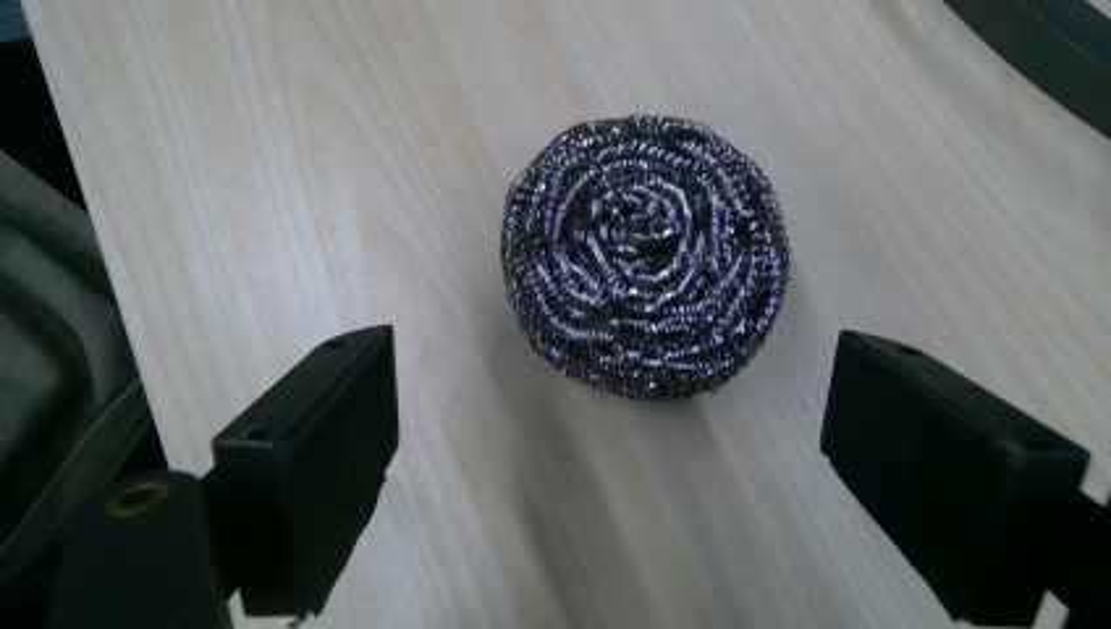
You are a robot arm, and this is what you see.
The distance between the lens and the round steel wool scourer located at (645,255) is 0.107 m.
To fit around the round steel wool scourer located at (645,255), the fingers should spread 0.055 m.
